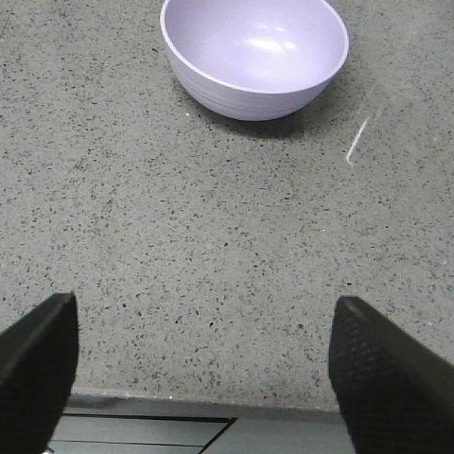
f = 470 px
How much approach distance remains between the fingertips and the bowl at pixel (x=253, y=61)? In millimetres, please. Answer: 302 mm
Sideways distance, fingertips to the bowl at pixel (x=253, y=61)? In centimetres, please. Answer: right by 4.1 cm
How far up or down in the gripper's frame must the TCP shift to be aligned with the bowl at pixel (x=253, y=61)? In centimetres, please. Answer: up by 4.8 cm
